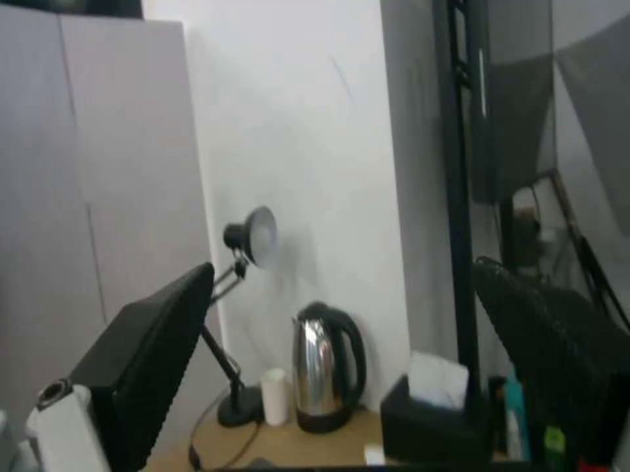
What depth does the camera see point [203, 390] at?
Answer: about 50.9 inches
What distance is point [587, 23] from the camera at?
Answer: about 82.9 inches
Depth to point [105, 248], please.
Answer: about 43.8 inches
